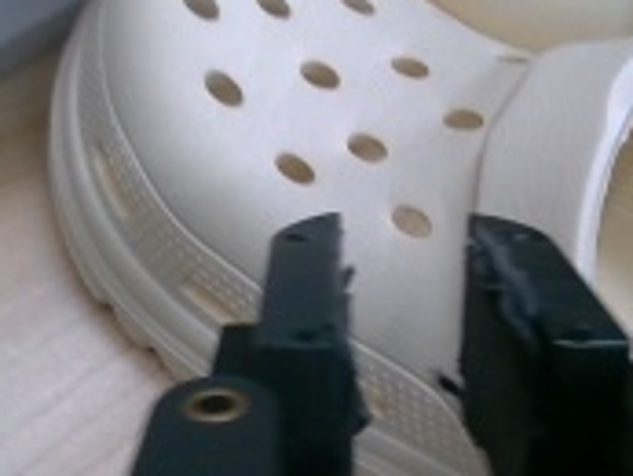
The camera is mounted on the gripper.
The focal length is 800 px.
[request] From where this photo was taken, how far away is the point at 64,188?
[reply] 20 cm
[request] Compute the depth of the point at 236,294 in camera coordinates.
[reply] 17 cm
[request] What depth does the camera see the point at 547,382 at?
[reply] 8 cm
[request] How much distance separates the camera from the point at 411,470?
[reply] 17 cm
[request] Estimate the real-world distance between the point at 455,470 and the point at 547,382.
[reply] 9 cm
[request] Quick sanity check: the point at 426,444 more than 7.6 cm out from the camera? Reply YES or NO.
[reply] YES
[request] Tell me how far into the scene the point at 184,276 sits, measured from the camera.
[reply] 18 cm
